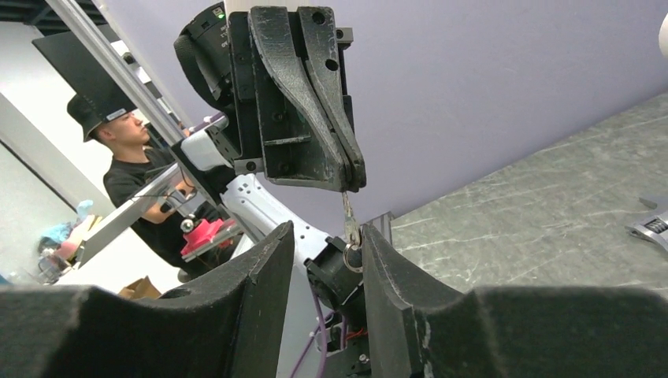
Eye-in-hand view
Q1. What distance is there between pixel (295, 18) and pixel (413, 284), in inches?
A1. 7 in

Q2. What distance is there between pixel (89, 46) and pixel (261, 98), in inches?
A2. 29 in

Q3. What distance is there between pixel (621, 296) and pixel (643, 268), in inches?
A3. 19 in

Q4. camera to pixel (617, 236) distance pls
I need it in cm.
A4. 43 cm

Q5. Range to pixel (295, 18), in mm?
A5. 195 mm

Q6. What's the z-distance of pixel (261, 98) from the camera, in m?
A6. 0.20 m

